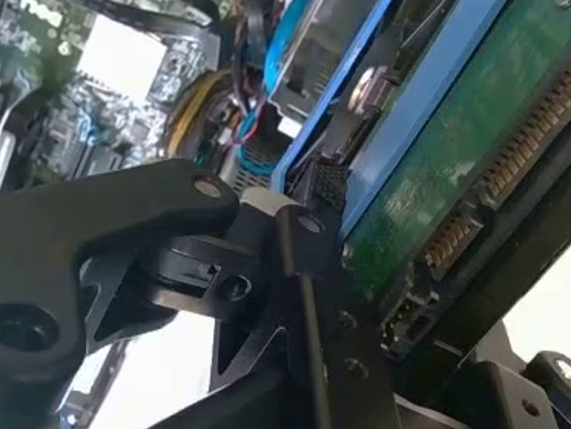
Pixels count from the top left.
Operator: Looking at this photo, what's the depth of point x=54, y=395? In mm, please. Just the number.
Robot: 67
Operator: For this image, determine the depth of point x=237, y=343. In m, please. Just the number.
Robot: 0.110
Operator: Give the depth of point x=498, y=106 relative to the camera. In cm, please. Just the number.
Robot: 9.6
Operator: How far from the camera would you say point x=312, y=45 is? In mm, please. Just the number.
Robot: 260
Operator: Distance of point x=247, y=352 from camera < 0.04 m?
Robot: no
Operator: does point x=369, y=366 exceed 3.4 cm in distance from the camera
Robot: yes
